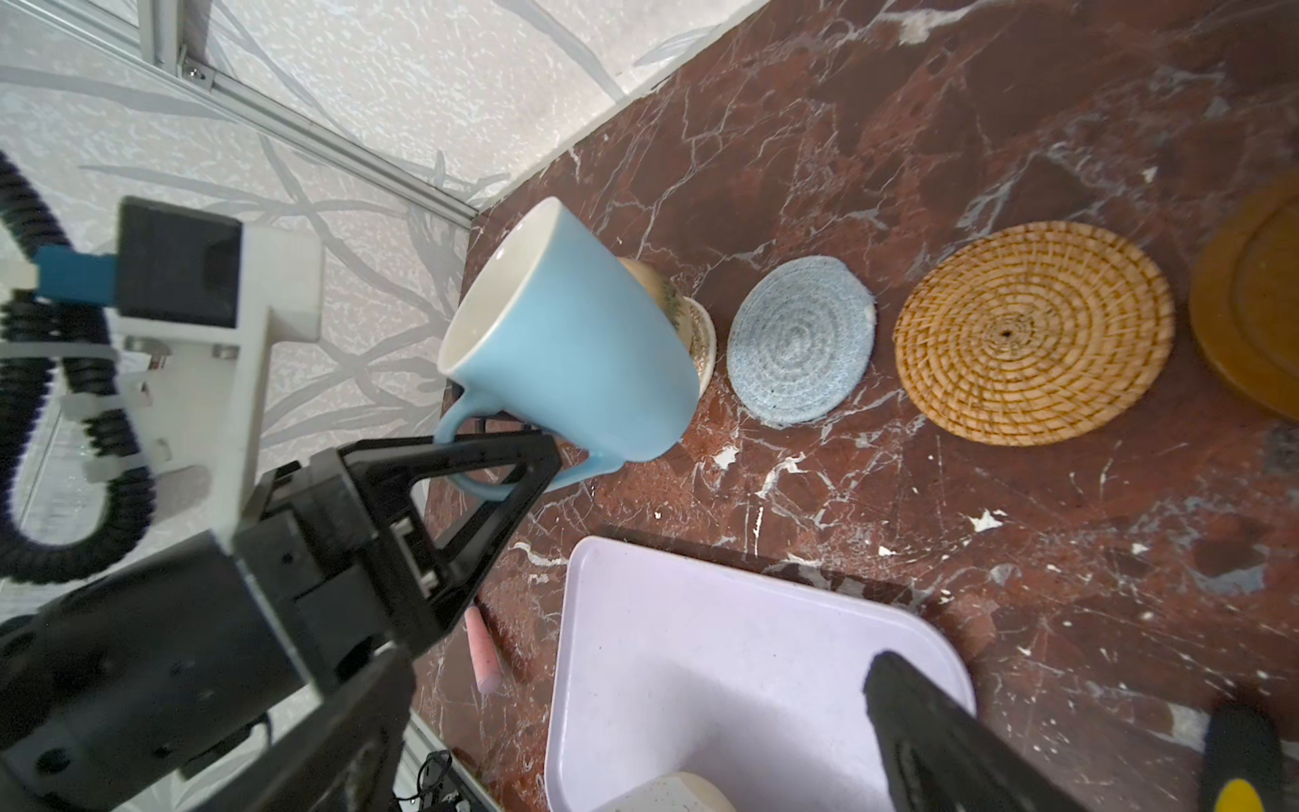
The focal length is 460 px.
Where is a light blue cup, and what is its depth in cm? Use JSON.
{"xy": [561, 350], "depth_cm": 17.4}
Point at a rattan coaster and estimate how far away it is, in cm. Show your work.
Position in the image: (1035, 325)
Edge pixels: (1013, 227), (1057, 441)
Apparent span = √((1057 − 1013)² + (441 − 227)²) = 218 px
True span ≈ 10.5 cm
Distance = focal length × true span / apparent span = 460 × 10.5 / 218 = 22.2 cm
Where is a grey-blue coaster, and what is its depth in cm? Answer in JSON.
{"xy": [800, 348], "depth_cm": 30.8}
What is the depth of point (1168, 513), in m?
0.19
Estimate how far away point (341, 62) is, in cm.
56.0
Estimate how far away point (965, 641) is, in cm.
22.6
